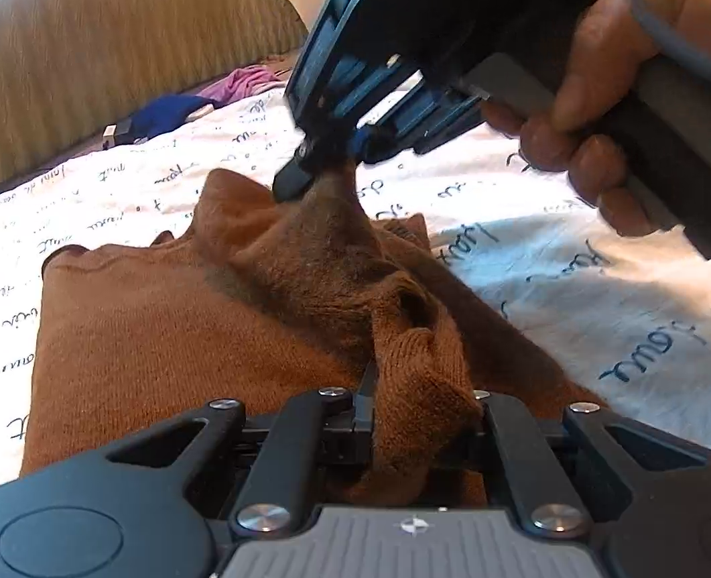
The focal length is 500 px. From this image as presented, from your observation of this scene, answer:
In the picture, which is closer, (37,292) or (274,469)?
(274,469)

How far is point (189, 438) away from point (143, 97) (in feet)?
5.095

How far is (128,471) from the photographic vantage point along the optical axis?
7.1 cm

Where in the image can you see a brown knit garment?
(150,335)

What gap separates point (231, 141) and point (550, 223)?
1.410ft

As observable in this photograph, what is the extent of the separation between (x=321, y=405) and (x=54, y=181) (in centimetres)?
61.8

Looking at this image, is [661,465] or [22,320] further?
[22,320]

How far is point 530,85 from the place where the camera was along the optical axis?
158mm

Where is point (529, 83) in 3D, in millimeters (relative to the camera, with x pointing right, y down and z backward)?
(60, -72, -158)

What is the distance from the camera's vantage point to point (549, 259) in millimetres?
227

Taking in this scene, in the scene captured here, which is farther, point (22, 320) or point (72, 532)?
point (22, 320)

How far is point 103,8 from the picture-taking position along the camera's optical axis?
45.99 inches

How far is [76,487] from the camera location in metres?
0.065

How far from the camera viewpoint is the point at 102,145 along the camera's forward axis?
1.086m

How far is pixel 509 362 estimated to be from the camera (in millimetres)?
167

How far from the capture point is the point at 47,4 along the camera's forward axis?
3.288 ft

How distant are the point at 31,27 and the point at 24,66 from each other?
0.366 feet

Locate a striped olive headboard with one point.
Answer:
(70,40)

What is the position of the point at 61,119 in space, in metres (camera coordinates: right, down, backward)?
(-0.811, -0.438, -1.132)
